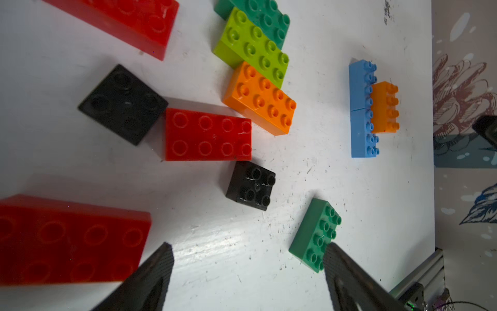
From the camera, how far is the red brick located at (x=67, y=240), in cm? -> The camera is 8.3 cm from the red brick located at (x=67, y=240).
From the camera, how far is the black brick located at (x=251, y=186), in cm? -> The camera is 13.9 cm from the black brick located at (x=251, y=186).
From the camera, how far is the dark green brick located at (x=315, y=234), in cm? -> The camera is 18.1 cm from the dark green brick located at (x=315, y=234).
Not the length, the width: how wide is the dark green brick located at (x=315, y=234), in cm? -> That'd be about 3.7 cm.
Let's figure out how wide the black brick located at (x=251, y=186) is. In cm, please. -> I'd say 3.5 cm.
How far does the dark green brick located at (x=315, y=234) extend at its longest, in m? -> I'd say 0.063 m.
